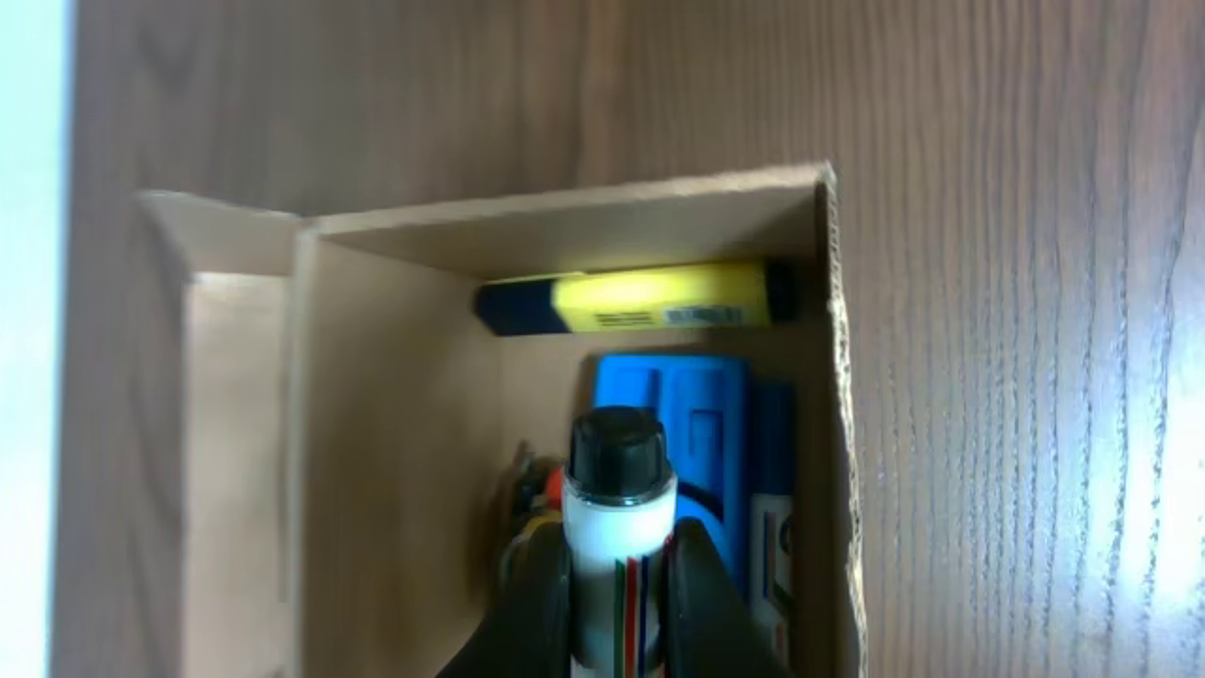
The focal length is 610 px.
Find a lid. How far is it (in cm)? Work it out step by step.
Pixel: (622, 473)
Edges: (619, 407), (619, 505)
Apparent size = 505 - 407 = 98 px
Physical size ≈ 1.3 cm
Depth = focal length × physical size / apparent size = 610 × 1.3 / 98 = 8.1 cm
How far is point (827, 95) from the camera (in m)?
0.216
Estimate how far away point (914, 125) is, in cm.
20.6
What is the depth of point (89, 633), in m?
0.335
